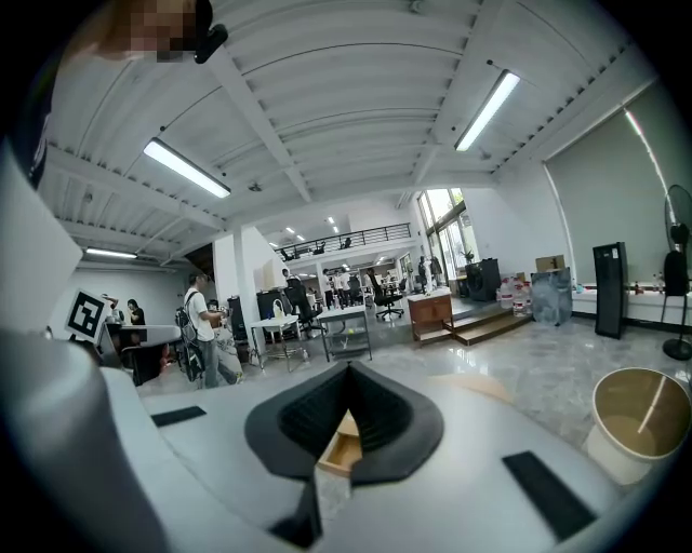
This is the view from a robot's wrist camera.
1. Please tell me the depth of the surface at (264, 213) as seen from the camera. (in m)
Somewhere near 2.728 metres.
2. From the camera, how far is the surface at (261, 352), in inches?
The camera is 105.9 inches from the surface at (261, 352).
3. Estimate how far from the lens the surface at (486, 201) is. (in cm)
About 299.3 centimetres from the camera.
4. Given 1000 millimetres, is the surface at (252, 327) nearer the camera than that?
nope
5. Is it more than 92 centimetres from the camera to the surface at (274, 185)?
yep
